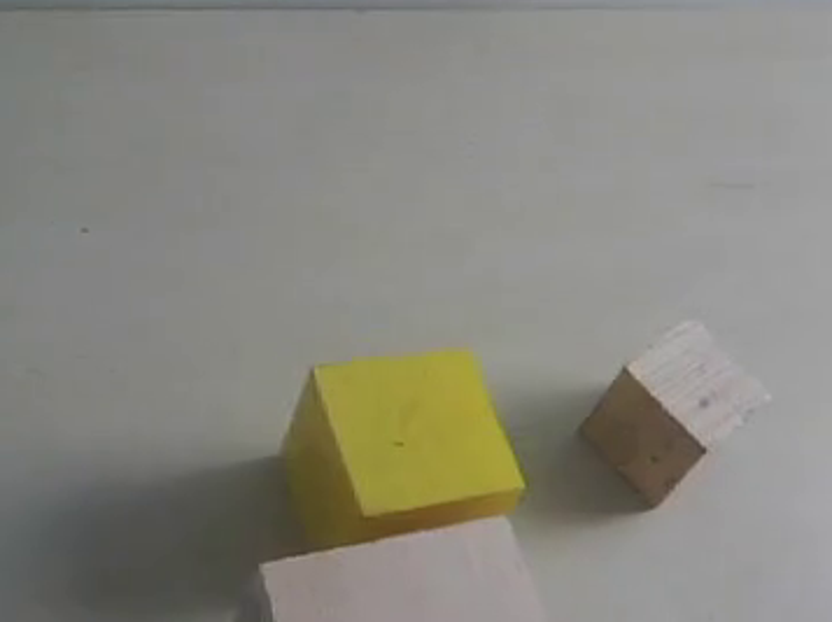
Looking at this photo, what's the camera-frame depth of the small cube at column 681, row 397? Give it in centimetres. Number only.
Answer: 46.0
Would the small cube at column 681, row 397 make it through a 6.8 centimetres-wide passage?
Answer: yes
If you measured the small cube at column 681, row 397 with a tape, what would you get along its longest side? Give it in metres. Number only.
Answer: 0.066
